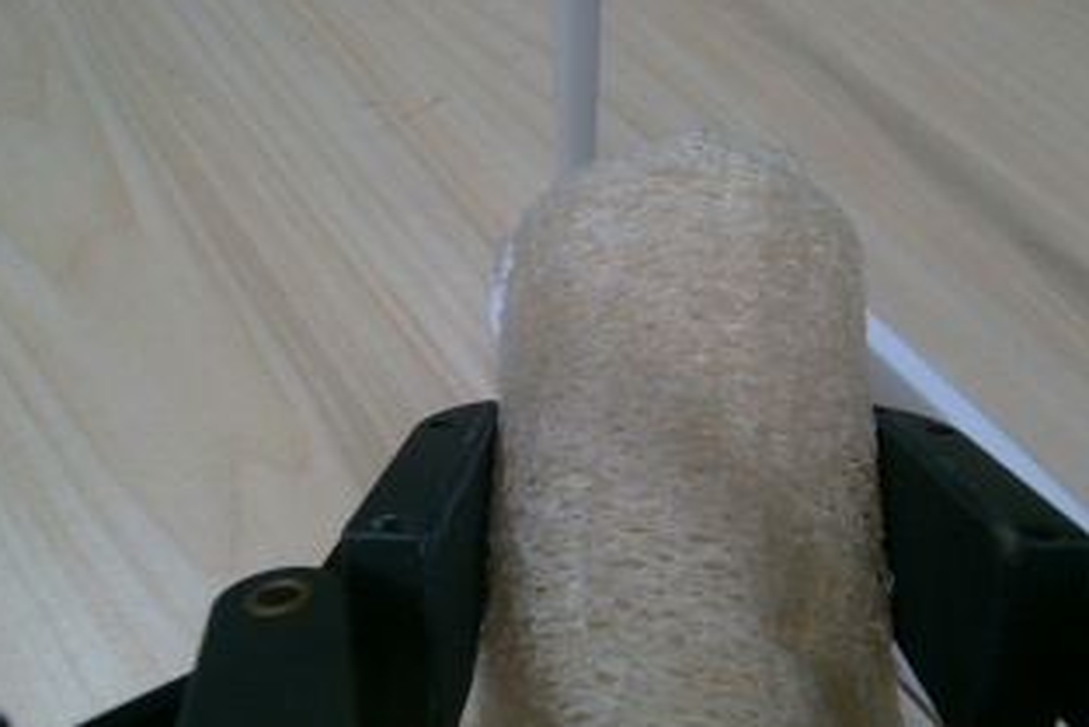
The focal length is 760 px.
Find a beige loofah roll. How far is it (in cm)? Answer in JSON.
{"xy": [690, 693], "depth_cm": 6.0}
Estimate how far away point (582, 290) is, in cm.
7.3
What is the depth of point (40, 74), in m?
0.195
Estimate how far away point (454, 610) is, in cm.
7.2
